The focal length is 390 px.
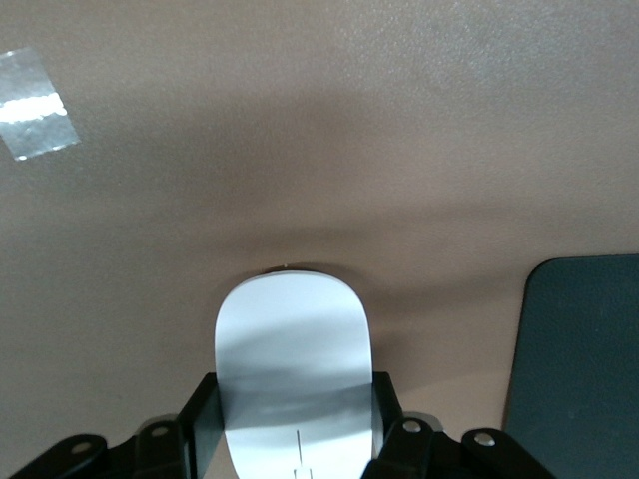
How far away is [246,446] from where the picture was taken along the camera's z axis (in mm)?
154

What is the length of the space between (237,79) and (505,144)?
0.094 m

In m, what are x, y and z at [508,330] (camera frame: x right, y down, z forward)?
(0.078, 0.037, 0.162)

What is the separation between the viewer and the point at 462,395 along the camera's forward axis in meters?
0.173

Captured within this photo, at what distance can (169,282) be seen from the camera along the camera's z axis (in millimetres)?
148

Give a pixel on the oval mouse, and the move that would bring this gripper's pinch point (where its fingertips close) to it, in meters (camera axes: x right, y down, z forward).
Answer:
(295, 369), offset (0.000, -0.014, -0.017)

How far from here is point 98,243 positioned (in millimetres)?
141

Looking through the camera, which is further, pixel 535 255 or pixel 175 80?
pixel 535 255

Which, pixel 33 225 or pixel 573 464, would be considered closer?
pixel 33 225

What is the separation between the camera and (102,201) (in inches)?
5.34

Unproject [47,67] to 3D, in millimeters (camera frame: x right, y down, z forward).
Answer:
(-86, -55, 120)

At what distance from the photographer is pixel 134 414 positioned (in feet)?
0.557

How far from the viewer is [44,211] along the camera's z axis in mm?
136

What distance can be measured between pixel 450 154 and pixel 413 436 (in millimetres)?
92

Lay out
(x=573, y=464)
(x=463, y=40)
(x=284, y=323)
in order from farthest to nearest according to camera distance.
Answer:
(x=573, y=464), (x=284, y=323), (x=463, y=40)

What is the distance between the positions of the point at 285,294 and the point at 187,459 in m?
0.059

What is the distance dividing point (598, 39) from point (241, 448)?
0.635 ft

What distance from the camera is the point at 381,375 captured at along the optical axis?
151mm
